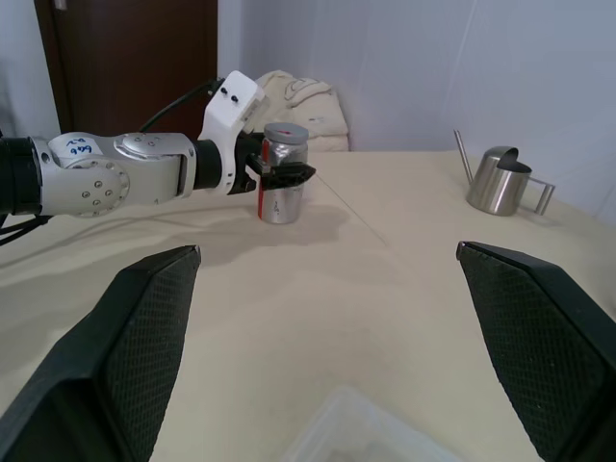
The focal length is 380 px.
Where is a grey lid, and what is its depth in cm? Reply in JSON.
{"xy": [281, 132], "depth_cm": 40.1}
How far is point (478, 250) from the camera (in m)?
0.096
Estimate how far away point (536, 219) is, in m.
0.565
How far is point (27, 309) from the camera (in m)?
0.285
